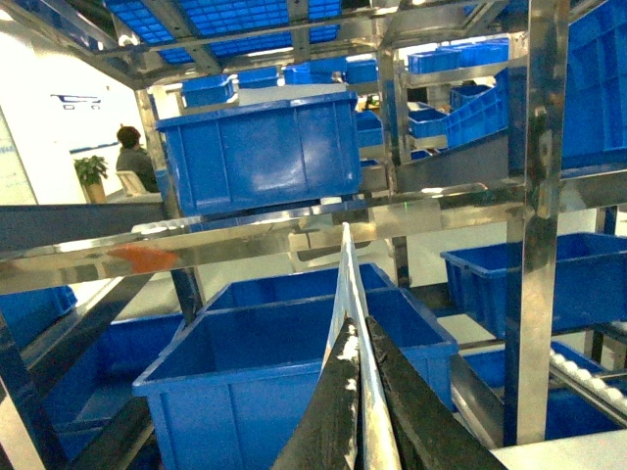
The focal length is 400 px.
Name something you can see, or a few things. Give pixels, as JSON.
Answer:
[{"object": "gift bag", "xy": [346, 284]}]

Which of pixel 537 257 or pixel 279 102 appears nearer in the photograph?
pixel 537 257

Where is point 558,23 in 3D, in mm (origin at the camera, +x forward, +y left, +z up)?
(356, -214, 199)

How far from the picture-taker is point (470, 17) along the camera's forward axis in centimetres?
87.7

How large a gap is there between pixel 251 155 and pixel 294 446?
0.651m

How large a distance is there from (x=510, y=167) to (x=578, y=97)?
144 millimetres

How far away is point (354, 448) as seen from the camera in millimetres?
60

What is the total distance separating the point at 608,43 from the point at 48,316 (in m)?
0.941

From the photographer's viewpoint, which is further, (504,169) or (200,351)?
(200,351)

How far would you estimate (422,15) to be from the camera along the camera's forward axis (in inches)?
34.22

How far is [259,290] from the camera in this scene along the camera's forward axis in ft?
3.965

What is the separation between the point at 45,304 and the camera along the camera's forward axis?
2.378ft

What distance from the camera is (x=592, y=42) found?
43.7 cm

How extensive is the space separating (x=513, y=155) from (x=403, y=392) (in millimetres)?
410

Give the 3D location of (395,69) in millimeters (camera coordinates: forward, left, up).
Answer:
(998, -184, 438)

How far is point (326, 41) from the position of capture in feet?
3.106

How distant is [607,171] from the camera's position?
40.4 cm

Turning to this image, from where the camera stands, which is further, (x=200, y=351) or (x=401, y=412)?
(x=200, y=351)
